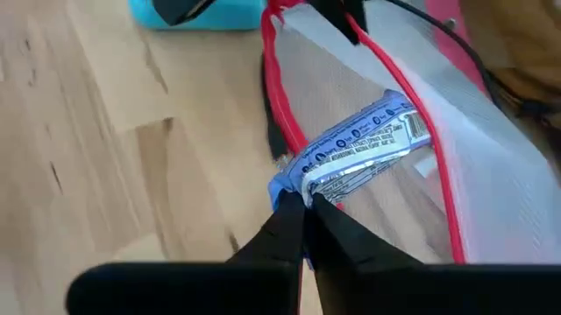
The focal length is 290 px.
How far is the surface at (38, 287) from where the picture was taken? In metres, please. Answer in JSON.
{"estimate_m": 0.157}

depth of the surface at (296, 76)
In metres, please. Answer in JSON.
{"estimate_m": 0.248}

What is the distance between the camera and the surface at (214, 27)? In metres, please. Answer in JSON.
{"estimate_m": 0.239}

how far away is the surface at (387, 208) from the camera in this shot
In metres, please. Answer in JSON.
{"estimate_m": 0.231}

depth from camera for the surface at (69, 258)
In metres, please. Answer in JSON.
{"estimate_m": 0.165}

